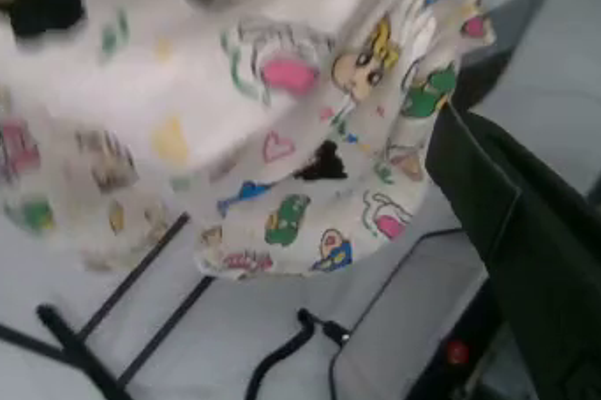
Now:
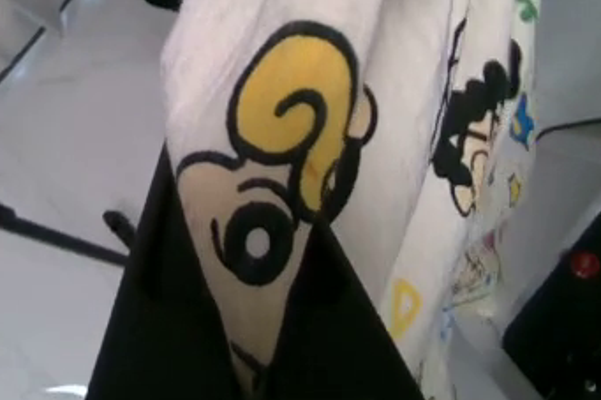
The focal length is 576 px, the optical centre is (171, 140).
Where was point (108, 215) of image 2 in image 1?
[42, 309]
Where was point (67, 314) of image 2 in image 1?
out of view
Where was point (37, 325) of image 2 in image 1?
out of view
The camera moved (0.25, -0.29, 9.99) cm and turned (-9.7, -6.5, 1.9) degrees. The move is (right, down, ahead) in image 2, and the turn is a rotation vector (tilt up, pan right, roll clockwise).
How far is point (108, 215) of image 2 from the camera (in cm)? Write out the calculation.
Same point in image 1: (42, 309)
Lens distortion: small
Without the rotation = (42, 309) rotated by (9.7, 6.5, -1.9) degrees = (116, 208)
Shift in x = 116 - 108 = 8 px, too small to triangulate
Estimated depth: about 126.0 cm
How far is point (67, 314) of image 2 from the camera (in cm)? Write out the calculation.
Same point in image 1: out of view, so can't triangulate
Estimated depth: about 125.3 cm
